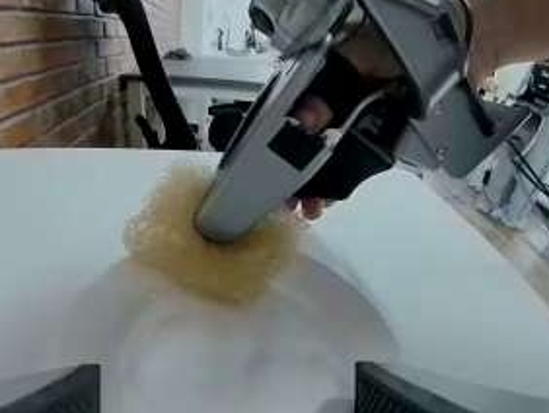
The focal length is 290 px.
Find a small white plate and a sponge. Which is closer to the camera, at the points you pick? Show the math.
Small white plate: pixel (230, 400), depth ≈ 10.8 cm
Sponge: pixel (207, 246), depth ≈ 15.6 cm
Depths: 10.8 < 15.6
Closer: small white plate
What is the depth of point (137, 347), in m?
0.124
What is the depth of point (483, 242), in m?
0.219
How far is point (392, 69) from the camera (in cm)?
11.8
